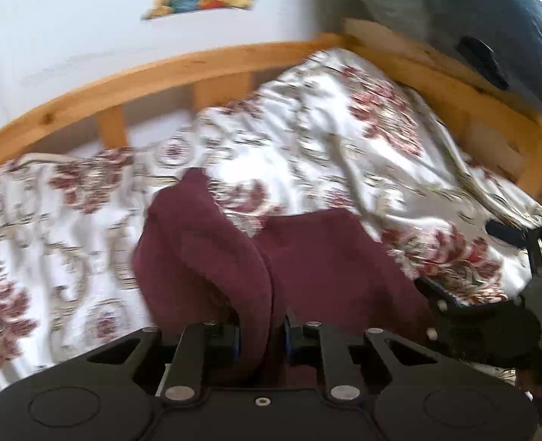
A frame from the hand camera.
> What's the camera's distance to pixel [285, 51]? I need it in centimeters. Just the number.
49.9
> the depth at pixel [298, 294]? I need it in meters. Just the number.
0.281
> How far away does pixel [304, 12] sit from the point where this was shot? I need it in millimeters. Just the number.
524
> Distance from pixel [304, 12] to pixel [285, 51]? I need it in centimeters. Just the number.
15.2
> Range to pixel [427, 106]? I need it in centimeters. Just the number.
42.8
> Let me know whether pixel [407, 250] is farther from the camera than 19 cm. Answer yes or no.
Yes.
